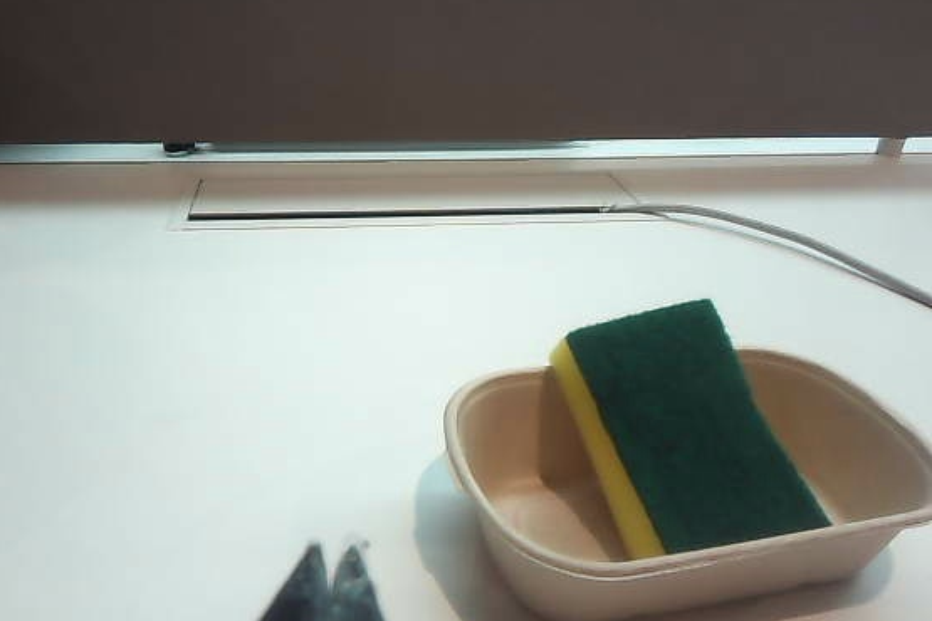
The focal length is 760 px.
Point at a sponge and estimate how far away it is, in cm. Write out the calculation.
Pixel: (694, 472)
Edge pixels: (596, 469), (755, 406)
Apparent size = √((755 - 596)² + (469 - 406)²) = 171 px
True size ≈ 6.7 cm
Distance from the camera = focal length × true size / apparent size = 760 × 6.7 / 171 = 29.8 cm
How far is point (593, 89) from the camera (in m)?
0.680
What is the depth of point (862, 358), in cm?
43.8
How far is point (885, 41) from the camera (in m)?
0.684
